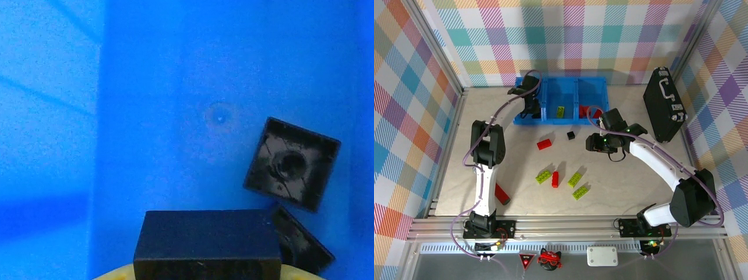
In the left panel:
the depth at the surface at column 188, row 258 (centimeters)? 7.1 cm
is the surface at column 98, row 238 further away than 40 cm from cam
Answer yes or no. No
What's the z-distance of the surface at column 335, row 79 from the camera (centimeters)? 16.2 cm
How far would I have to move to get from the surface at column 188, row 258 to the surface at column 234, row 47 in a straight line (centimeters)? 12.5 cm
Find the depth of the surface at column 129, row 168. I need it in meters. 0.172 m
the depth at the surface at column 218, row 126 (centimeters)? 16.8 cm
